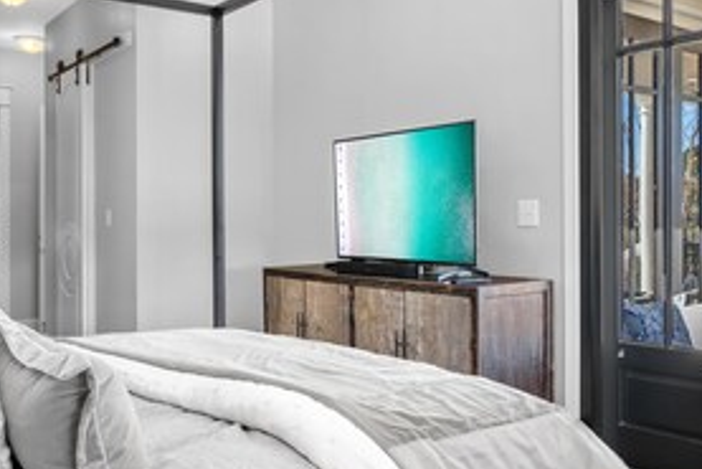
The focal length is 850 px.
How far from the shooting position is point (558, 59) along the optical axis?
11.4 ft

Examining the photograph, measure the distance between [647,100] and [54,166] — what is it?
494 centimetres

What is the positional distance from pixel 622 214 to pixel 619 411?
82 centimetres

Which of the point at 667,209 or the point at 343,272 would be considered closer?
the point at 667,209

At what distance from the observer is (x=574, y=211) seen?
3.41 m

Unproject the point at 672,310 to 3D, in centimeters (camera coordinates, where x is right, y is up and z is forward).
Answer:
(127, -30, 328)

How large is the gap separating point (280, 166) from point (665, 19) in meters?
2.64

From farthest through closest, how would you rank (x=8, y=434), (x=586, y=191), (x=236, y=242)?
(x=236, y=242)
(x=586, y=191)
(x=8, y=434)

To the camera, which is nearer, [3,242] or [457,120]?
[457,120]

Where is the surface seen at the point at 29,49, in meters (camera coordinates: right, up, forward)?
(-2.67, 1.55, 7.21)

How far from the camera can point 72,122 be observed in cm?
623

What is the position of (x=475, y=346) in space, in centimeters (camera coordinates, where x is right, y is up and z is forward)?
(47, -42, 318)

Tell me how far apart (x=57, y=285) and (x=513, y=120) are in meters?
4.37

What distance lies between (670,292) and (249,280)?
2765 mm

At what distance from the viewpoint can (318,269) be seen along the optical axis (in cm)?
441

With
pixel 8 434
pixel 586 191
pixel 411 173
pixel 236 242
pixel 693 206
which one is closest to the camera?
pixel 8 434

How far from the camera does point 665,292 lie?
330 centimetres

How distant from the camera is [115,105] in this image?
5.40 m

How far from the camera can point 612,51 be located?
3.45 metres

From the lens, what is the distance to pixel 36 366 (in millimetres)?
1358

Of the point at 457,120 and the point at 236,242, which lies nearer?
the point at 457,120

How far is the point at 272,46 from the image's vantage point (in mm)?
5367

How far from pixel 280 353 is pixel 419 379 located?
1.48 ft
